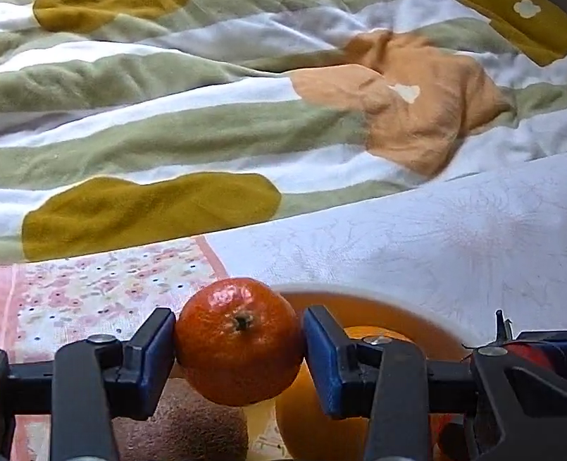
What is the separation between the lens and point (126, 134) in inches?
22.11

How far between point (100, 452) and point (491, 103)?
69.1 centimetres

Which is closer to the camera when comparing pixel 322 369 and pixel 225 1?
pixel 322 369

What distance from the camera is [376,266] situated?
0.879 feet

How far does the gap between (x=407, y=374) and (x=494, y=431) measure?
25mm

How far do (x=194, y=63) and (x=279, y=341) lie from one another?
1.876 ft

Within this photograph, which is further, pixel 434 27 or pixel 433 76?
pixel 434 27

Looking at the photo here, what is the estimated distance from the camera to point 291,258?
0.274m

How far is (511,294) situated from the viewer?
0.863ft

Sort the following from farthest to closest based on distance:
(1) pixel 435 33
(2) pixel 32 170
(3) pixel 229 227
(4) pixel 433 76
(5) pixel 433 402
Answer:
(1) pixel 435 33, (4) pixel 433 76, (2) pixel 32 170, (3) pixel 229 227, (5) pixel 433 402

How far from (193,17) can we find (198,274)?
0.524 m

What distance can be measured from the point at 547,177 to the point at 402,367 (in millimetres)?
285

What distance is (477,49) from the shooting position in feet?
2.300

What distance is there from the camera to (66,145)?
561 mm

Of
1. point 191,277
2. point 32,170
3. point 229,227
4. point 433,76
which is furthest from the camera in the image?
point 433,76

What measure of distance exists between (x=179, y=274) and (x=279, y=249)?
0.055 m

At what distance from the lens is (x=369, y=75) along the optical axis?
65.9cm

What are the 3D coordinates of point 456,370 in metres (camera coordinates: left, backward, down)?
(-0.038, -0.107, 0.031)

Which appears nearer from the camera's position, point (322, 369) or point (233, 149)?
point (322, 369)

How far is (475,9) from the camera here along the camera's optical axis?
816 mm

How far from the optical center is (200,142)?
0.560 meters

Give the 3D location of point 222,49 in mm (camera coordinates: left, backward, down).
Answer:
(80, -668, -240)

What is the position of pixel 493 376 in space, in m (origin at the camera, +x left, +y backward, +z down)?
(-0.040, -0.091, 0.028)
